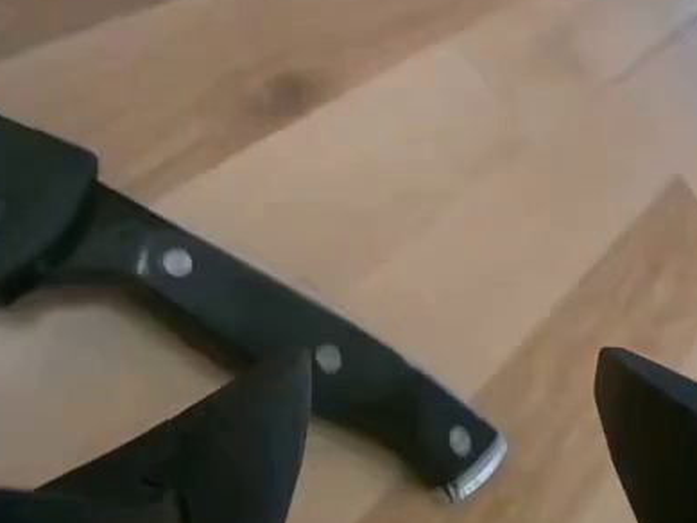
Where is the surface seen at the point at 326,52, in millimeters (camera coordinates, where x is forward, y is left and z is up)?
(168, 6, 60)

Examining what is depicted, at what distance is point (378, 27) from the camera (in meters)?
0.178

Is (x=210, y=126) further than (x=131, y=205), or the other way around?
(x=210, y=126)

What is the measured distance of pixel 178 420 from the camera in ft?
0.250

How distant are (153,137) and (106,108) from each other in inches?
0.46

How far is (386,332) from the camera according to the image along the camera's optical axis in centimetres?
15.0

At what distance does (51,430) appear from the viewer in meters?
0.119

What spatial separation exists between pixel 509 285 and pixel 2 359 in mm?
125

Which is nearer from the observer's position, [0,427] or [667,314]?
[0,427]

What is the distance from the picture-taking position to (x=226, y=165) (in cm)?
14.8

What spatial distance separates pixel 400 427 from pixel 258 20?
11.4 centimetres

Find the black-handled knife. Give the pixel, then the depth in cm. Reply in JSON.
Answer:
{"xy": [156, 282], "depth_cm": 12.2}

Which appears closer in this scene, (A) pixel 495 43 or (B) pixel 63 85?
(B) pixel 63 85

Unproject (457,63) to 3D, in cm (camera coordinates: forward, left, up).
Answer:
(18.5, -3.6, 6.4)

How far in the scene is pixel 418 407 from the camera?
0.133 meters

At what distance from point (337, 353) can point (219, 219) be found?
4.4cm

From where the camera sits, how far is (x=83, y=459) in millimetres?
119

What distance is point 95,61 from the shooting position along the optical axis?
14.4 cm
